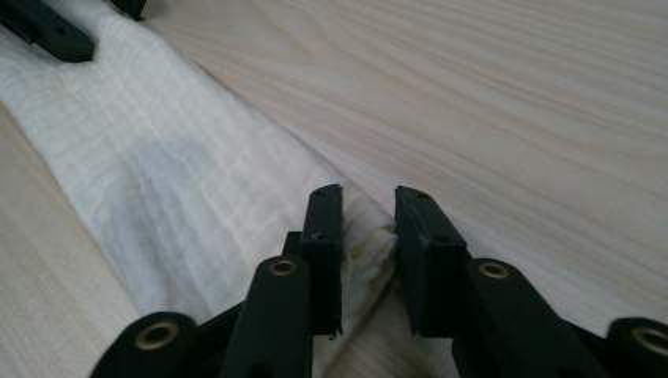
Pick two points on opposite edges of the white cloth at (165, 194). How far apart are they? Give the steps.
Actual span ≈ 7.1 cm
Endpoints: (114, 266), (236, 98)
Span in the image = sqrt((236 - 114)^2 + (266 - 98)^2) = 208 px
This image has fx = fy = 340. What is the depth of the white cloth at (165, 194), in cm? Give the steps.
Distance = focal length * actual span / span in the image = 340 * 7.1 / 208 = 11.6 cm
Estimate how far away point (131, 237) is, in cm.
9.7
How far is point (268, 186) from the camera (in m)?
0.101
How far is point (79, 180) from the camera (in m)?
0.119
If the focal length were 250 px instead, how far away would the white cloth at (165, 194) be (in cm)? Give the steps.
Distance = focal length * actual span / span in the image = 250 * 7.1 / 208 = 8.5 cm
